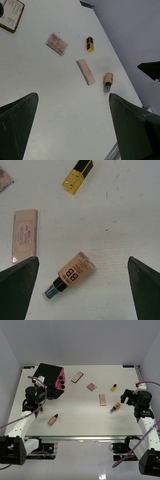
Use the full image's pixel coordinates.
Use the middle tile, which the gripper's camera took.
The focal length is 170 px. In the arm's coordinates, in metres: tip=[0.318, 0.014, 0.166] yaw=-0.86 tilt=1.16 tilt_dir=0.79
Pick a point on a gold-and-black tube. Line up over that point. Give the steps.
Gold-and-black tube: pixel (77, 175)
Going straight down, the gripper lands at: (101, 274)
Gap right in the picture ≈ -0.040 m
Gap up in the picture ≈ 0.181 m
Picture right, in the arm's axes = (cos(yaw), sin(yaw)) = (cos(-0.86), sin(-0.86)) = (0.652, -0.758)
Picture up, in the arm's axes = (-sin(yaw), cos(yaw)) = (0.758, 0.652)
Move = gap right * picture right + gap up * picture up = -0.040 * (0.652, -0.758) + 0.181 * (0.758, 0.652) = (0.111, 0.148) m
Goal = tip + move = (0.318, 0.014) + (0.111, 0.148) = (0.429, 0.162) m
Length of the move = sqrt(0.111^2 + 0.148^2) = 0.185 m
Already lined up (within 0.02 m)? 0.185 >= 0.02, so no
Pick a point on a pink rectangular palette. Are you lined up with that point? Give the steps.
Pink rectangular palette: pixel (24, 235)
Going straight down, the gripper lands at: (101, 274)
Gap right in the picture ≈ -0.144 m
Gap up in the picture ≈ 0.073 m
Picture right, in the arm's axes = (cos(yaw), sin(yaw)) = (cos(-0.86), sin(-0.86)) = (0.652, -0.758)
Picture up, in the arm's axes = (-sin(yaw), cos(yaw)) = (0.758, 0.652)
Move = gap right * picture right + gap up * picture up = -0.144 * (0.652, -0.758) + 0.073 * (0.758, 0.652) = (-0.039, 0.157) m
Goal = tip + move = (0.318, 0.014) + (-0.039, 0.157) = (0.279, 0.171) m
Length of the move = sqrt((-0.039)^2 + 0.157^2) = 0.162 m
Lined up (within 0.02 m)? 0.162 >= 0.02, so no
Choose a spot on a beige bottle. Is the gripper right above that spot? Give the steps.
Beige bottle: pixel (69, 275)
Going straight down, the gripper lands at: (101, 274)
Gap right in the picture ≈ -0.046 m
Gap up in the picture ≈ -0.005 m
Picture right, in the arm's axes = (cos(yaw), sin(yaw)) = (cos(-0.86), sin(-0.86)) = (0.652, -0.758)
Picture up, in the arm's axes = (-sin(yaw), cos(yaw)) = (0.758, 0.652)
Move = gap right * picture right + gap up * picture up = -0.046 * (0.652, -0.758) + (-0.005) * (0.758, 0.652) = (-0.034, 0.032) m
Goal = tip + move = (0.318, 0.014) + (-0.034, 0.032) = (0.284, 0.046) m
Length of the move = sqrt((-0.034)^2 + 0.032^2) = 0.047 m
Lined up (within 0.02 m)? 0.047 >= 0.02, so no
